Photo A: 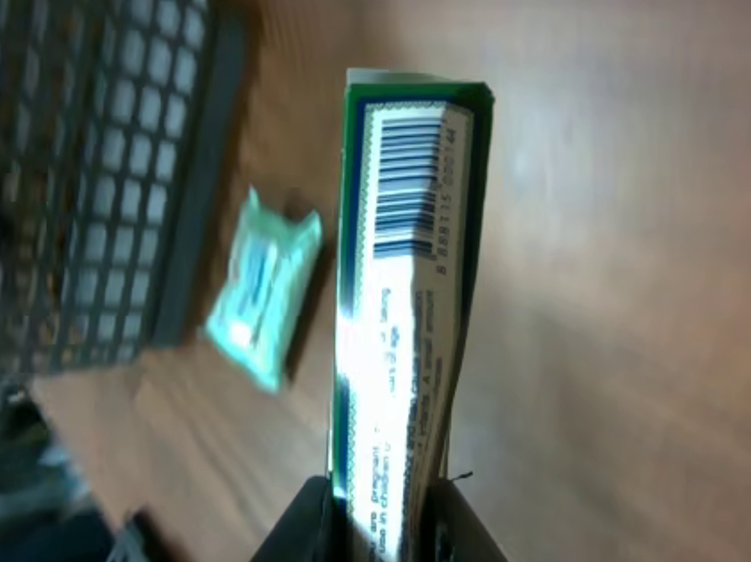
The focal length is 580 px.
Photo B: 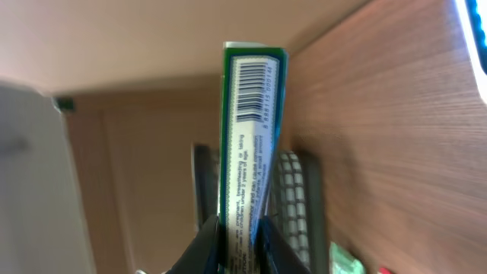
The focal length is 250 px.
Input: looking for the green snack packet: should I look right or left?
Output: right
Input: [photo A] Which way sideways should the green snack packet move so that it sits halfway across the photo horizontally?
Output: right
